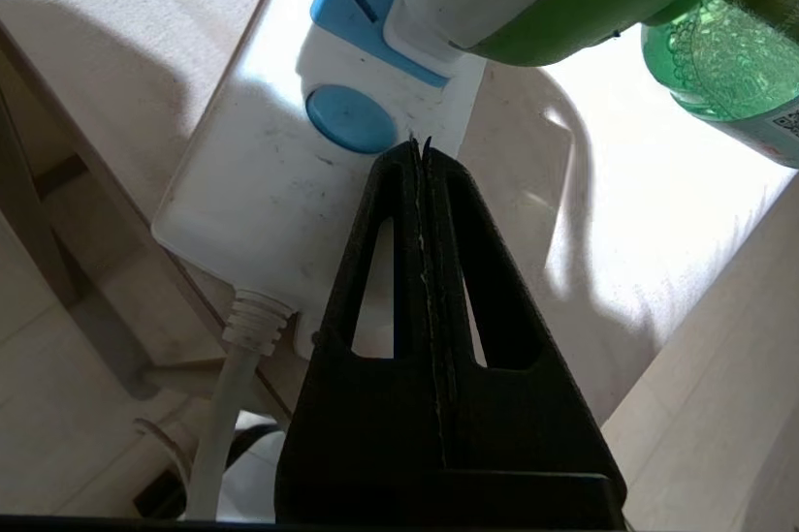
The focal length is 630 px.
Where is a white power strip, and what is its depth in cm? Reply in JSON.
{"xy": [254, 218], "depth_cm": 12.9}
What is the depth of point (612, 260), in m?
0.21
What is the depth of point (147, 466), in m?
0.81
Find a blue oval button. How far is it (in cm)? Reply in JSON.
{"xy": [353, 121], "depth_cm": 13.7}
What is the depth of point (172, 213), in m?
0.13
